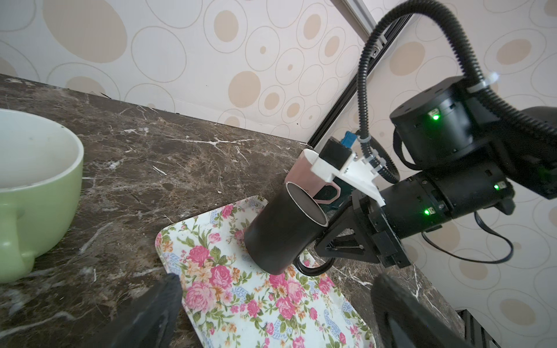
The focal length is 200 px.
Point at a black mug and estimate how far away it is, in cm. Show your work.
Location: (291, 221)
Edges: (267, 272), (321, 208)
Size in the image = √((321 − 267)² + (272 − 208)²) = 84 px
True size ≈ 11.2 cm
Distance = focal length × true size ÷ size in the image = 200 × 11.2 ÷ 84 = 26.7 cm
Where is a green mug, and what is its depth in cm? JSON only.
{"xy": [51, 207], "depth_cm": 14.8}
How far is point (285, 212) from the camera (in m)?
0.249
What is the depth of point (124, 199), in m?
0.261
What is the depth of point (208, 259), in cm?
26.3
